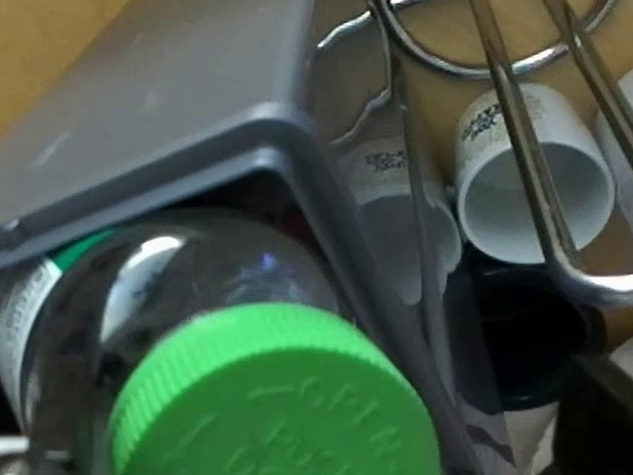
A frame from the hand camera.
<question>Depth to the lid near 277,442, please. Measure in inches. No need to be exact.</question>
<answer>6 in</answer>
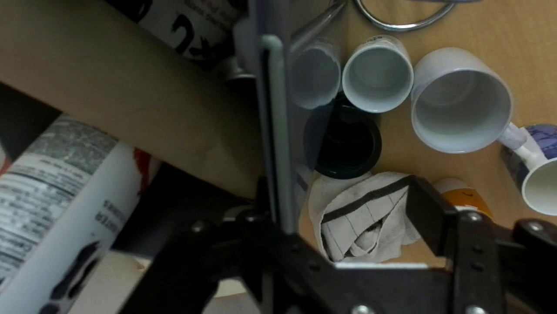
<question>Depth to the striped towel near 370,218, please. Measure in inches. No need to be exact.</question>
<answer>19 in</answer>
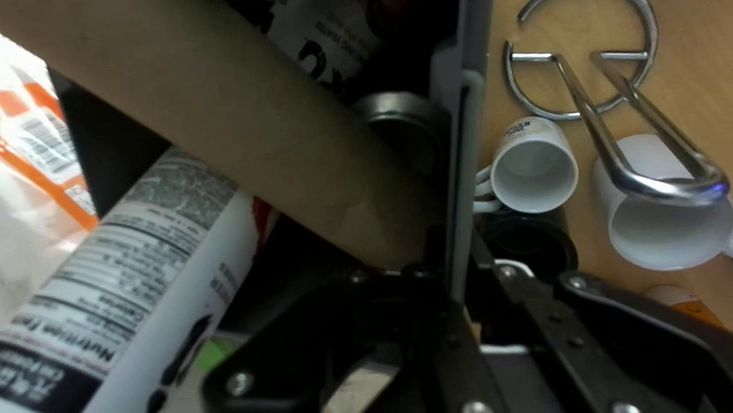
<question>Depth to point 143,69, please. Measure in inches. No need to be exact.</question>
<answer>4 in</answer>
